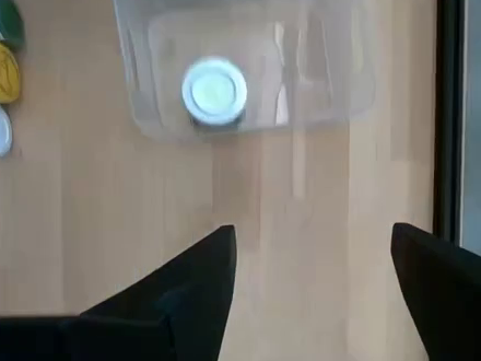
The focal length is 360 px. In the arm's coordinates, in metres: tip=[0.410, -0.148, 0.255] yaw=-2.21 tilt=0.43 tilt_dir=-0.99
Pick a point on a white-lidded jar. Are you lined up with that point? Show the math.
White-lidded jar: pixel (214, 92)
Spot straight below the gripper: (254, 211)
Offset right in the picture ≈ -0.038 m
Offset up in the picture ≈ 0.088 m
Picture right, in the arm's axes = (cos(yaw), sin(yaw)) = (cos(-2.21), sin(-2.21)) = (-0.597, -0.803)
Picture up, in the arm's axes = (-sin(yaw), cos(yaw)) = (0.803, -0.597)
Move = offset right × picture right + offset up × picture up = -0.038 × (-0.597, -0.803) + 0.088 × (0.803, -0.597) = (0.093, -0.022) m
Target = tip + move = (0.410, -0.148) + (0.093, -0.022) = (0.503, -0.170) m
Distance to move = √(0.093² + (-0.022)²) = 0.096 m
Lined up (within 0.02 m)? 0.096 ≥ 0.02, so no
